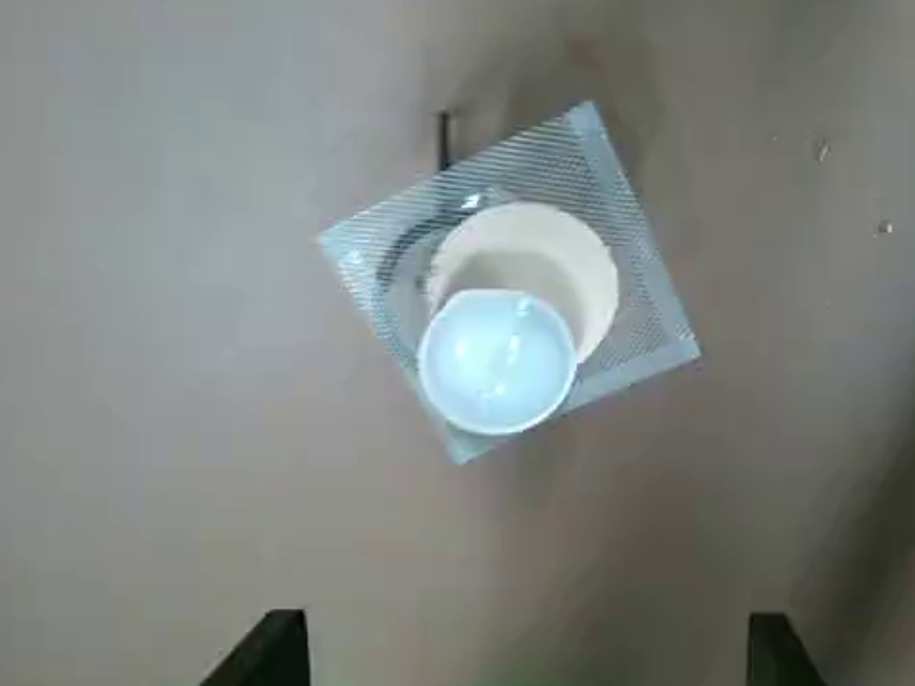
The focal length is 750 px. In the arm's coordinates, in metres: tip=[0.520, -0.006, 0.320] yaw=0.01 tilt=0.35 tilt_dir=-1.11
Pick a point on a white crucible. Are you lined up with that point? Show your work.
White crucible: pixel (500, 362)
Where the gripper would land: (493, 328)
Gap right in the image ≈ 0.003 m
Gap up in the image ≈ -0.015 m
Image right, in the arm's axes = (cos(yaw), sin(yaw)) = (cos(0.01), sin(0.01)) = (1.000, 0.010)
Image up, in the arm's axes = (-sin(yaw), cos(yaw)) = (-0.010, 1.000)
Move = gap right × image right + gap up × image up = 0.003 × (1.000, 0.010) + (-0.015) × (-0.010, 1.000) = (0.003, -0.015) m
New position = tip + move = (0.520, -0.006) + (0.003, -0.015) = (0.523, -0.021) m
Distance to move = √(0.003² + (-0.015)²) = 0.015 m
Lined up (within 0.02 m)? 0.015 < 0.02, so yes
